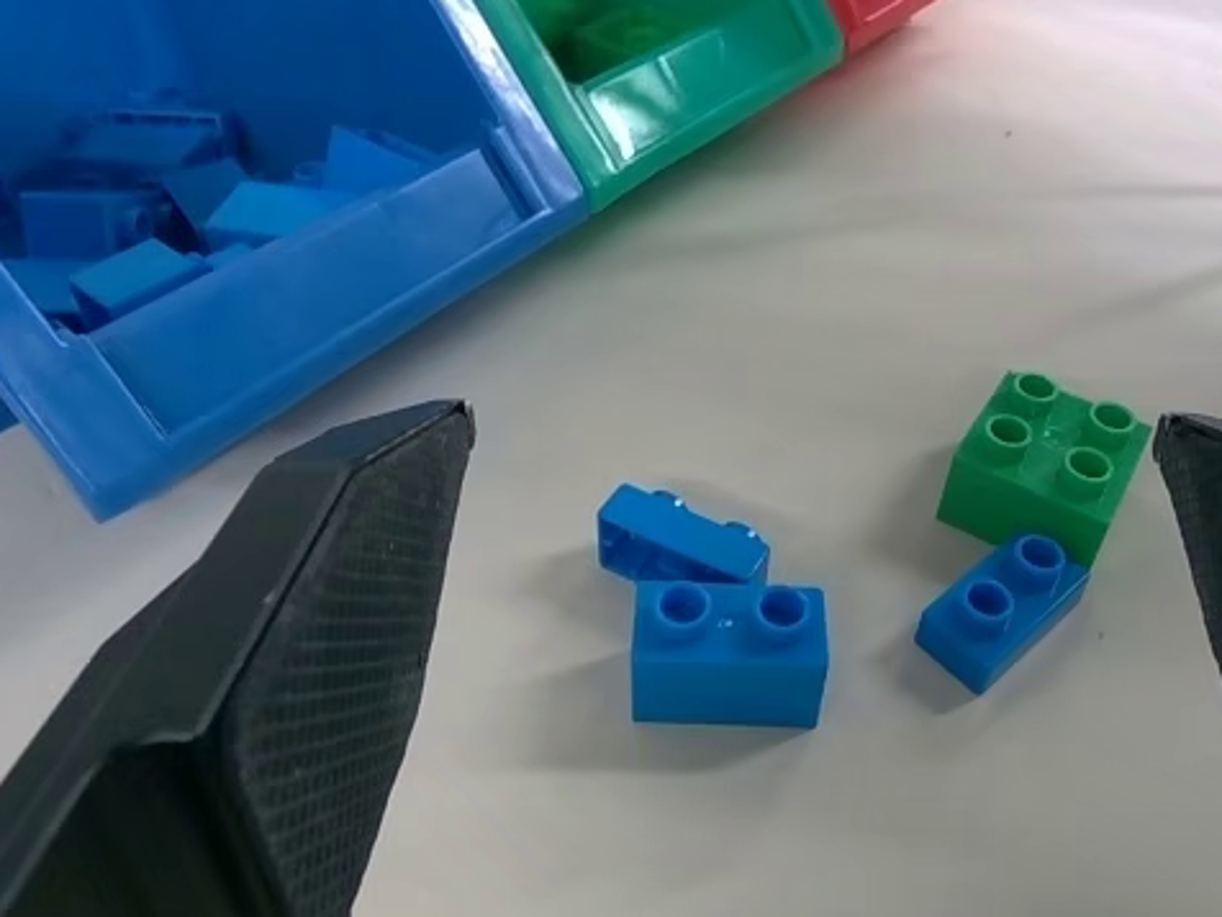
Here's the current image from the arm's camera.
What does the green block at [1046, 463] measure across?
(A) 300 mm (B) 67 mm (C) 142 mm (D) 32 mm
D

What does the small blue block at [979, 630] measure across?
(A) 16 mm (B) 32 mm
A

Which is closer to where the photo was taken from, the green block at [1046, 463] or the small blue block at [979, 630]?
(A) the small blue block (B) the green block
A

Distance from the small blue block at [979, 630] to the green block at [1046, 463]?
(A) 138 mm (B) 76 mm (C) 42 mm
C

